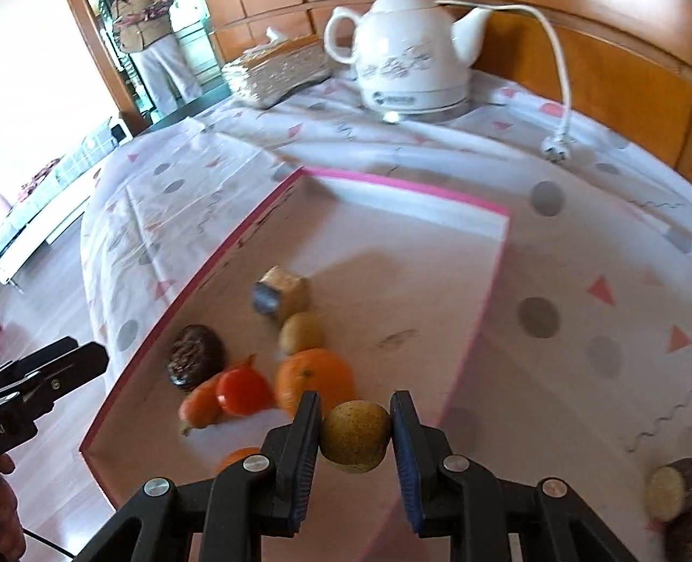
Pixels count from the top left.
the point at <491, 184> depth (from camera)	0.263 metres.
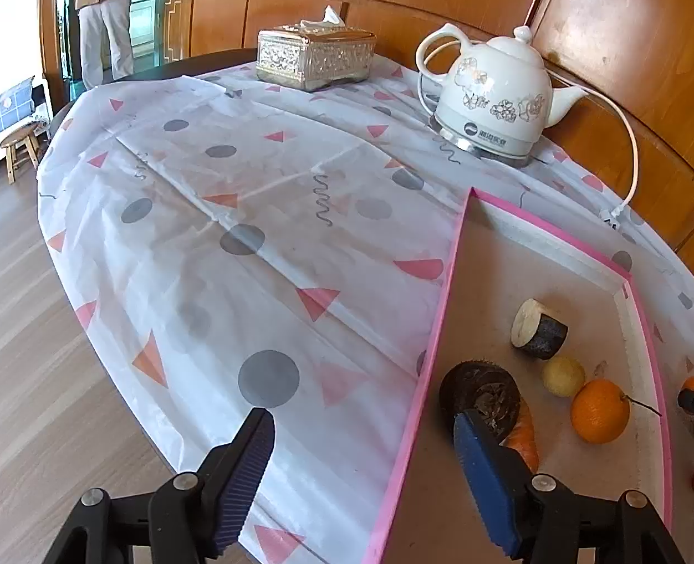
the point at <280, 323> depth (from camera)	0.182 metres.
